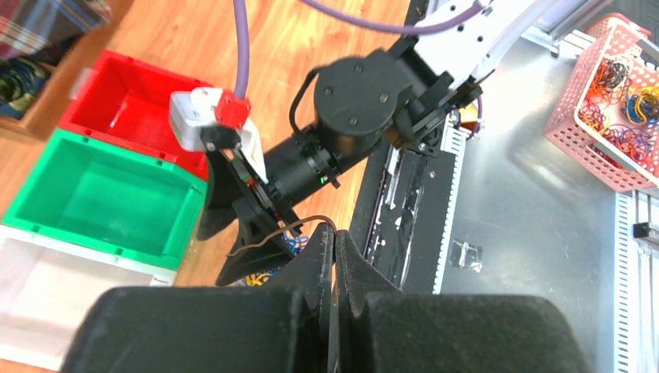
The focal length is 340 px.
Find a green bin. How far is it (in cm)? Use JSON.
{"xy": [106, 198], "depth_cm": 45.6}
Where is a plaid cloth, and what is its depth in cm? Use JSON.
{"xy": [40, 22], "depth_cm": 37.9}
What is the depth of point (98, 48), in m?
0.496
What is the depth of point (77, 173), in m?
0.443
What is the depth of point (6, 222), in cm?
35.6
